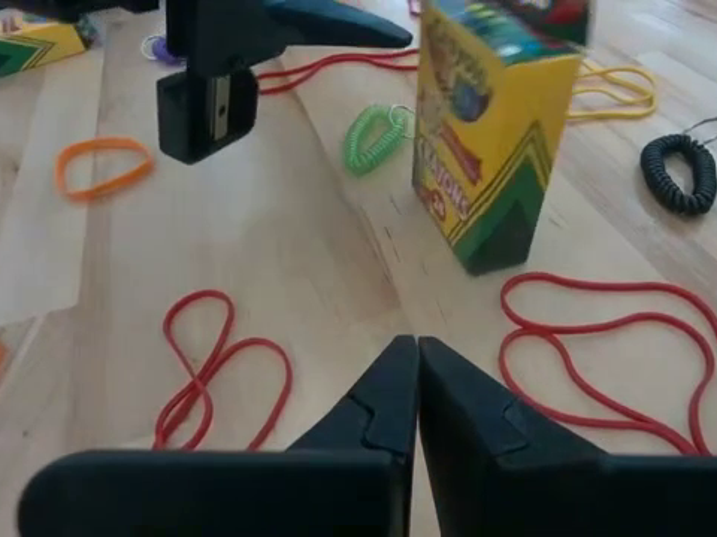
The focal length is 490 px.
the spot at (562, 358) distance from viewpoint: 182 mm.
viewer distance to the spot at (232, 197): 270 mm.
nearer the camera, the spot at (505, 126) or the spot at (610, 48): The spot at (505, 126).
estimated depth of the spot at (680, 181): 239 mm.
